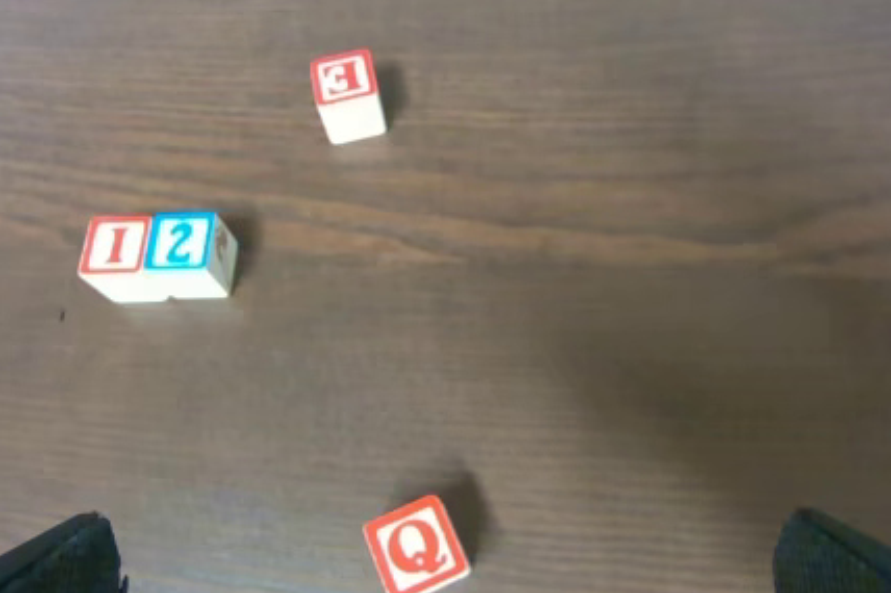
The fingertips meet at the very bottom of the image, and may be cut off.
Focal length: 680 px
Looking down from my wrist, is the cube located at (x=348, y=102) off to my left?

Yep

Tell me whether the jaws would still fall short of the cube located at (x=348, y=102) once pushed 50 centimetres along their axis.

Nope

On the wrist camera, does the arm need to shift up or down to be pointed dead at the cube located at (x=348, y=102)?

Up

